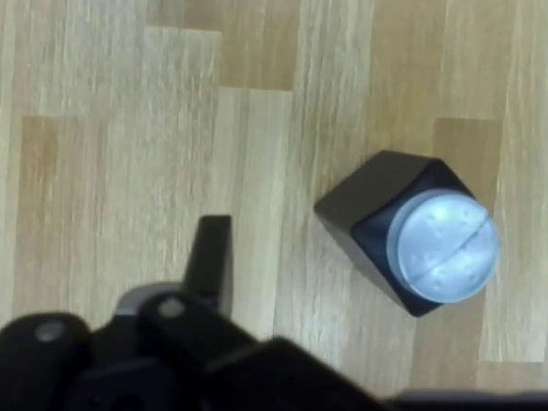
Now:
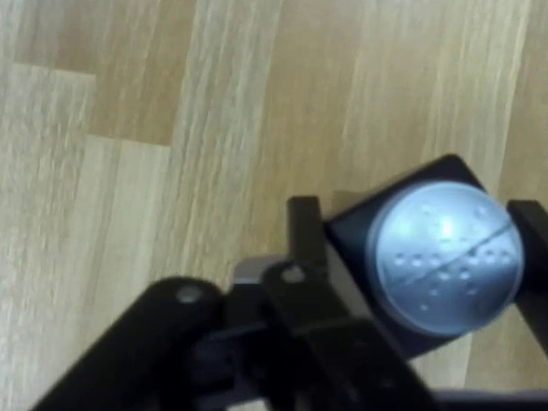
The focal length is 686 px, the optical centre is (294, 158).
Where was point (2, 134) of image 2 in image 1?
[141, 92]
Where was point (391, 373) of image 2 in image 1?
on the gripper
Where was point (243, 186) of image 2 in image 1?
[358, 121]
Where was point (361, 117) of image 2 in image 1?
[454, 52]
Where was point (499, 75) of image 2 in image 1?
out of view
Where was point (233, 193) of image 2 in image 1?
[349, 128]
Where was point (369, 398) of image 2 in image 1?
on the gripper
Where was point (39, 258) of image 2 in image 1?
[185, 201]
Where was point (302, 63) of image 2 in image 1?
[401, 7]
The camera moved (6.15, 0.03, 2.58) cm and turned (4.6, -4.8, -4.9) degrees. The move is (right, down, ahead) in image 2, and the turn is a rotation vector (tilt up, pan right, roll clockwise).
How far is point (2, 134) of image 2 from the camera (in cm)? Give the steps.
In image 1: (141, 92)
Lens distortion: small
Corrected for the turn = (141, 92) rotated by (-4.6, 4.8, 4.9) degrees = (205, 138)
Disparity in x = 205 - 2 = 203 px
Pixels from centre = 205 - 294 = -89 px
Depth = (focal length * move right - pixels from centre * move ahead) / disparity = (686 * 6.15 - (-89) * 2.58) / 203 = (4218.9 - (-229.62)) / 203 = 4448.52 / 203 = 21.9 cm
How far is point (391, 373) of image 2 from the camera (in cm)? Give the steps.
In image 1: it moves with the camera, so can't triangulate
Depth ≈ 9.1 cm
